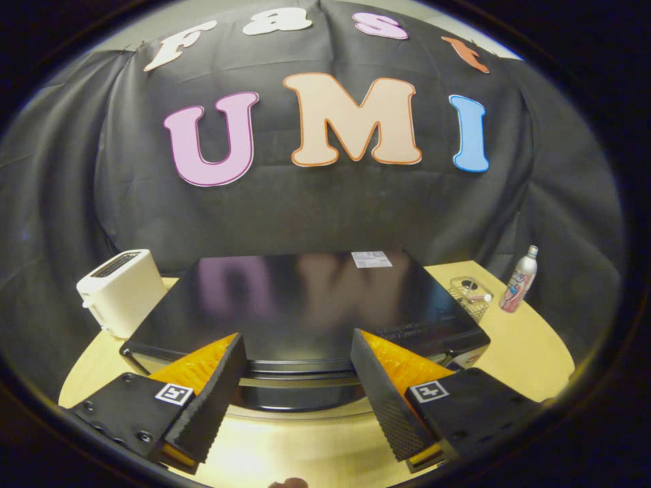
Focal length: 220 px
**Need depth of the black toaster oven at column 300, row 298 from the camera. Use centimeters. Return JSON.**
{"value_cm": 20.8}

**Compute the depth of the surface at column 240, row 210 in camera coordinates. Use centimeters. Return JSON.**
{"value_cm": 57.8}

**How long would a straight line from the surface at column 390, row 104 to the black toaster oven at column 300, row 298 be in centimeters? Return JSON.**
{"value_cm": 59.3}

